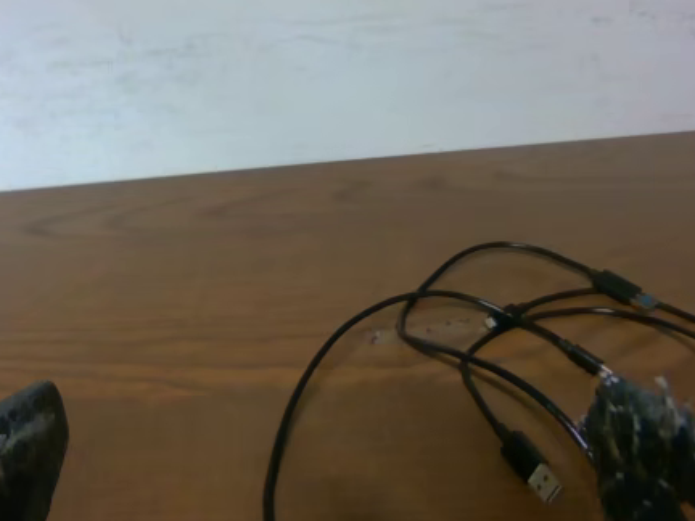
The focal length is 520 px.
Input: What translation, sideways and vertical only, points the jaws at the plug @ (533,471)? Reply in plain English.
Output: Slide 10.4 cm right and 13.1 cm down.
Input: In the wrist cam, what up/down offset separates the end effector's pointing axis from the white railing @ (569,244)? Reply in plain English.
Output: I can't see the white railing here.
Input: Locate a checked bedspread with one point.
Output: No checked bedspread in view, so I can't say.
